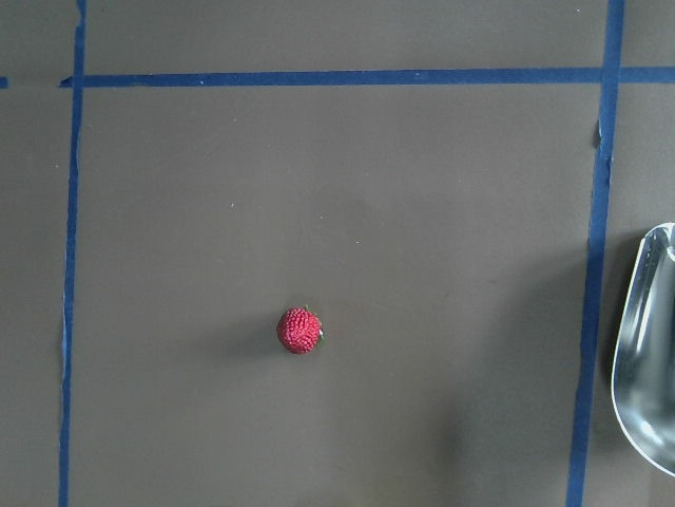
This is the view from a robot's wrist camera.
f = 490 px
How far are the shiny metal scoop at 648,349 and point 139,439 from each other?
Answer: 14.8 in
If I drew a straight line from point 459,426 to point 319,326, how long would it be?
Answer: 4.7 in
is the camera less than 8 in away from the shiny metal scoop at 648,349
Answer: no
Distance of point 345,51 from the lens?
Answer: 13.7 in
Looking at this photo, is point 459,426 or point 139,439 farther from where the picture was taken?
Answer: point 139,439
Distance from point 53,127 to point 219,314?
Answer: 8.4 in
